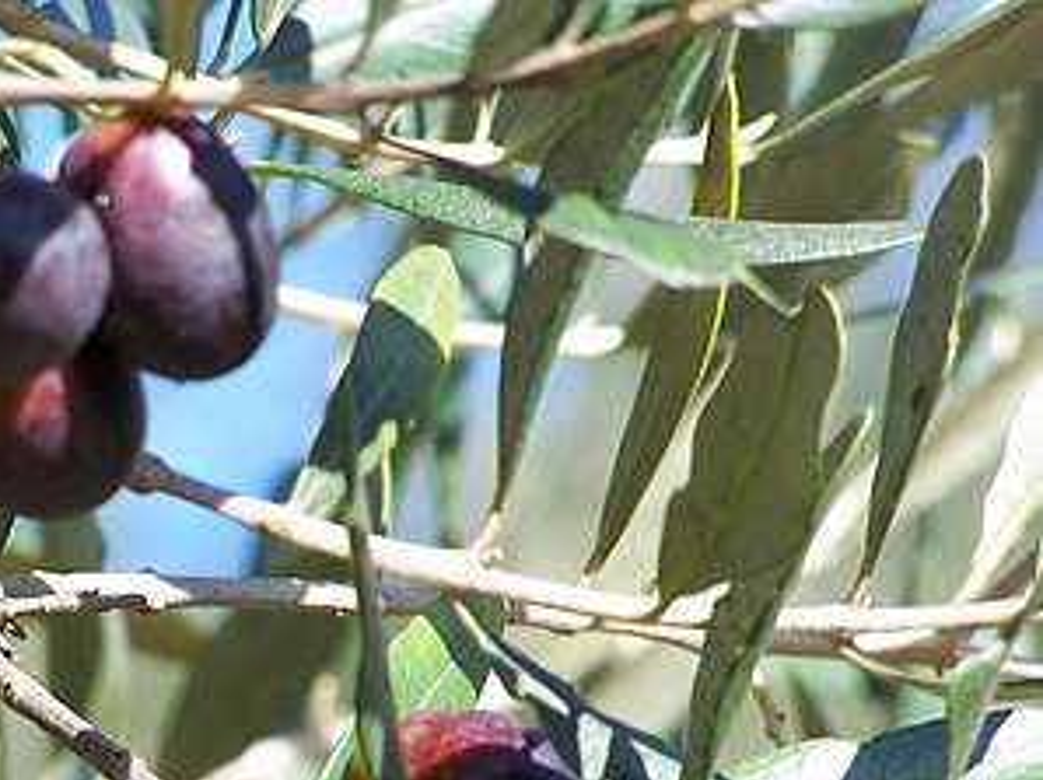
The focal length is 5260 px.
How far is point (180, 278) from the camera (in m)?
0.431
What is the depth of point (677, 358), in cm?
55.6
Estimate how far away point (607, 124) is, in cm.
48.7
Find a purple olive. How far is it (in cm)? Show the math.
Position in the image: (176, 243)
Opposite edges: (131, 120), (222, 372)
Apparent size = √((222 - 131)² + (372 - 120)²) = 268 px
Physical size ≈ 2.2 cm
Distance from the camera = focal length · physical size / apparent size = 5260 · 2.2 / 268 = 43.2 cm
